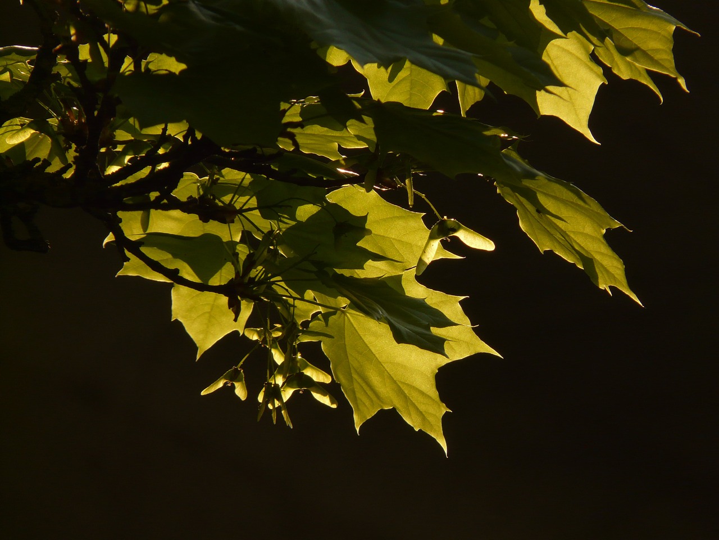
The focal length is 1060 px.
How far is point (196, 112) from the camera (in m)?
0.41
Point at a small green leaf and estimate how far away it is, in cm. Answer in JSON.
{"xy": [565, 223], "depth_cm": 53.4}
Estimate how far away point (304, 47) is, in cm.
41.6
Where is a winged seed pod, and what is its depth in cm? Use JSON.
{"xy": [447, 232], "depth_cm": 51.4}
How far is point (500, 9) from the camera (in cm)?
46.3
